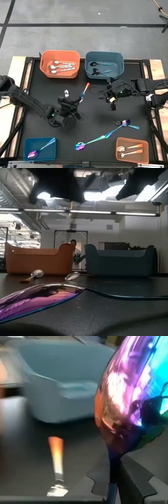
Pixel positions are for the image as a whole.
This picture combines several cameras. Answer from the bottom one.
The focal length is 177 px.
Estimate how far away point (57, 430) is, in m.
0.384
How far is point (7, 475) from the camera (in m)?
0.279
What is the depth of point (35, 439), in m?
0.350
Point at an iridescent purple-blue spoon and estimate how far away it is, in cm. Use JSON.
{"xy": [142, 389], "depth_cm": 8.0}
